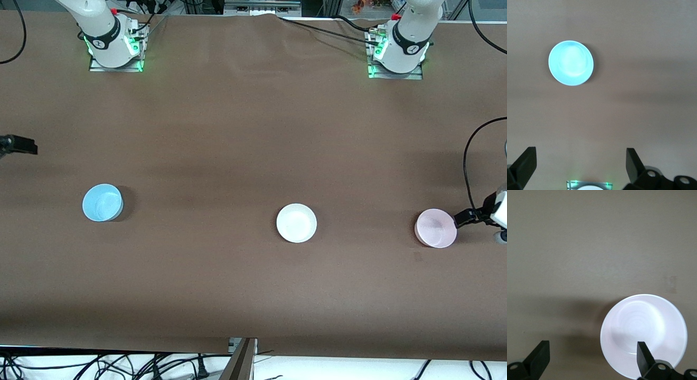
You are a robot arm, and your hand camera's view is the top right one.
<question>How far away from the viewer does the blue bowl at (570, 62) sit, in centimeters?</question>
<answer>44.2 centimeters.</answer>
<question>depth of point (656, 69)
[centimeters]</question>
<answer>45.8 centimeters.</answer>
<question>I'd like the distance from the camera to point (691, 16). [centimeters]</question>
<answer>40.6 centimeters.</answer>
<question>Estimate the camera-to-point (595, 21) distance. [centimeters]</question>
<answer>40.4 centimeters.</answer>
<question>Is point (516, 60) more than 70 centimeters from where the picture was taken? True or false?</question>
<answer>False.</answer>
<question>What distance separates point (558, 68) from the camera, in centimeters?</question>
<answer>43.6 centimeters.</answer>
